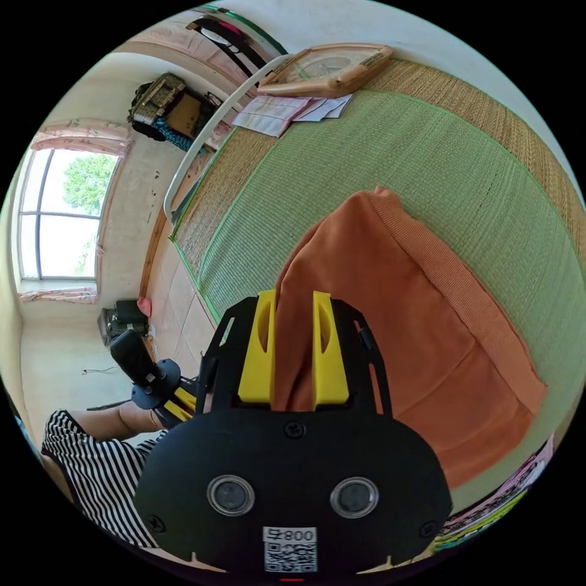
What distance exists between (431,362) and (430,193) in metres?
0.243

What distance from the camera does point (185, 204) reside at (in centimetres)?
51.3

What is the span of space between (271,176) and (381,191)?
0.830ft

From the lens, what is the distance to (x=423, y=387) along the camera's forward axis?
0.165m

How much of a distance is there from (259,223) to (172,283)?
2.112 m

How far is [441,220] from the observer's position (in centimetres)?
18.0

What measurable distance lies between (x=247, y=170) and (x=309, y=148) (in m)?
0.183

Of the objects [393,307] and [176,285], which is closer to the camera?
[393,307]

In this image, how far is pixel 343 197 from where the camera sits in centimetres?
25.3

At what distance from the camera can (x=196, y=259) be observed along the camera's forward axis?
18.20 inches

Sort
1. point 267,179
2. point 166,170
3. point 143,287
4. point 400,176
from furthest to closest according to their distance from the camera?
point 143,287, point 166,170, point 267,179, point 400,176

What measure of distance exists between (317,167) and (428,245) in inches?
9.76

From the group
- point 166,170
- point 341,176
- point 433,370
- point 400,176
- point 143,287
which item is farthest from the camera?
point 143,287

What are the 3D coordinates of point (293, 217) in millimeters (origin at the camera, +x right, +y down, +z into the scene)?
(-4, -151, 303)

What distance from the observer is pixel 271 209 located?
1.079ft

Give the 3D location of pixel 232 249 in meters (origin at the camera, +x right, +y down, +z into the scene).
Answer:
(-0.151, -0.112, 0.383)

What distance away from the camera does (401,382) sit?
0.590ft

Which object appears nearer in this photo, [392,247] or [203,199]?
[392,247]

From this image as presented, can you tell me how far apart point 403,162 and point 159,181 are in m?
2.852

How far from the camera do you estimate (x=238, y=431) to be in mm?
43

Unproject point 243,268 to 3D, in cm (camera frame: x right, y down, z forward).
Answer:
(-11.5, -6.2, 36.3)

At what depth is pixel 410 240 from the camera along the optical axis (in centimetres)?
17.3

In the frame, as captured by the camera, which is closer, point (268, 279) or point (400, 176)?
point (400, 176)
